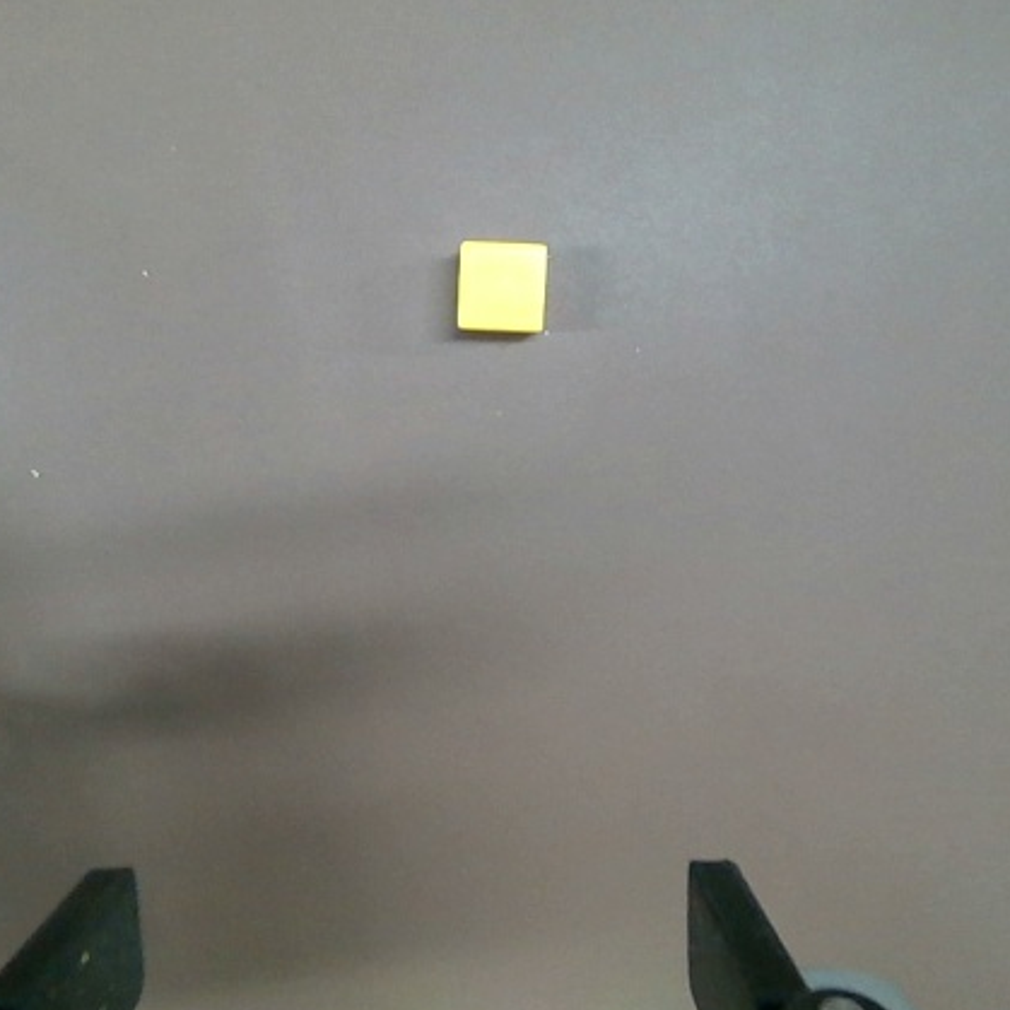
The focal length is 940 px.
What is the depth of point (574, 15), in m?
0.55
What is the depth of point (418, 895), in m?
0.68
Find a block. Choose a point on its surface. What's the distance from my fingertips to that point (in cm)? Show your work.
Where the fingertips would meet: at (414, 878), depth ≈ 16.4 cm
Block: at (502, 288), depth ≈ 54.3 cm
Forward = object depth − fingertip depth = 54.3 − 16.4 = 37.9 cm
Right of the fingertips ≈ 2.6 cm
Down from the fingertips ≈ -20.6 cm
Straight-line distance = √(forward² + right² + down²) = √(37.9² + 2.6² + (-20.6)²) = 43.2 cm
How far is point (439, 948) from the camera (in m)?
0.68
